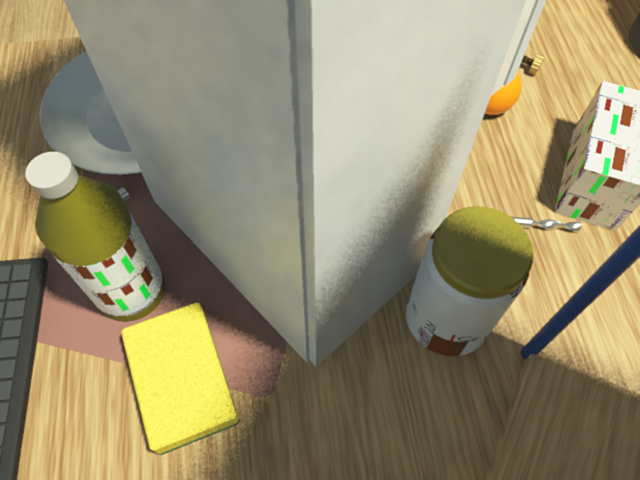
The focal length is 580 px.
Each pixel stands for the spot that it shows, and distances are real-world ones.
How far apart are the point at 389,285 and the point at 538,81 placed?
0.35m

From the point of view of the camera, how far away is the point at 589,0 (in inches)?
30.42

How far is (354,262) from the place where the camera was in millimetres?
403

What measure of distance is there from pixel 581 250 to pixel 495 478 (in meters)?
0.25

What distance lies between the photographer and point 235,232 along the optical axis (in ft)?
1.42

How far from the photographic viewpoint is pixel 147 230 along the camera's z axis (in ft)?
1.97

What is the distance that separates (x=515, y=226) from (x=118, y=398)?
1.207ft

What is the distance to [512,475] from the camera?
471 millimetres

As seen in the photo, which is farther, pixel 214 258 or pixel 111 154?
pixel 111 154

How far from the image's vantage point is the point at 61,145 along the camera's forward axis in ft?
2.06

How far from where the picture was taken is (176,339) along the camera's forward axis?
1.687 ft

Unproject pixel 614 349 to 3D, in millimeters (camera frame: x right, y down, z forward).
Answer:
(273, 102, 540)

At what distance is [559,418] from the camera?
1.617 feet

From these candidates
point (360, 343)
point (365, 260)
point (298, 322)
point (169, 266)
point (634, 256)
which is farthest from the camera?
point (169, 266)

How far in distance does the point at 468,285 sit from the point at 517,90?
31.8cm

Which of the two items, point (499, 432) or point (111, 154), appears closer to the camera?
point (499, 432)

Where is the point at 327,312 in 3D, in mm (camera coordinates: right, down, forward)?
(6, 55, 438)

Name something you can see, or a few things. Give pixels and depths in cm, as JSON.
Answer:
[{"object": "bottle", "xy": [95, 239], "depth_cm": 43.0}, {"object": "jar", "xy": [468, 279], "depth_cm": 41.6}]
